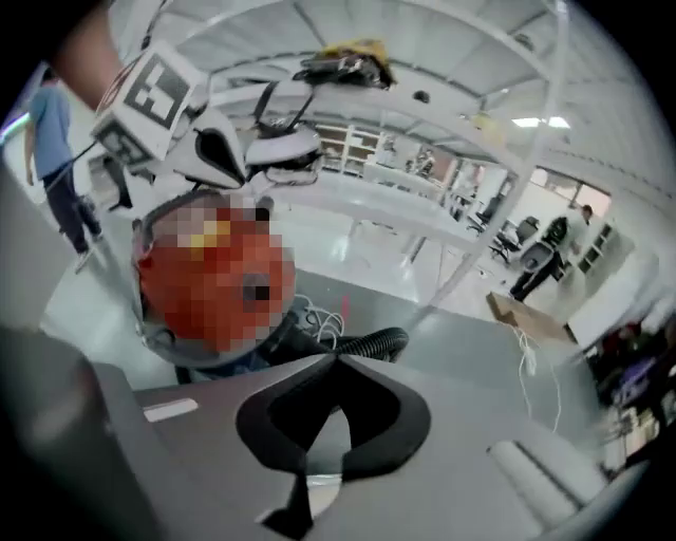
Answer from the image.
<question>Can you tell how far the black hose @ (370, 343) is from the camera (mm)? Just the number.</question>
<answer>223</answer>
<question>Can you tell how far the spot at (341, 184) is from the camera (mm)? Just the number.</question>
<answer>754</answer>
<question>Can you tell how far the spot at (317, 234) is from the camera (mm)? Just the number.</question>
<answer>1237</answer>
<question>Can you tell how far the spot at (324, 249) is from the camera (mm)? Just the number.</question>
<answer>1095</answer>
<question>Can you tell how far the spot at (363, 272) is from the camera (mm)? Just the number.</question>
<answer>995</answer>
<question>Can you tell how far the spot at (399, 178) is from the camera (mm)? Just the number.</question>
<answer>979</answer>
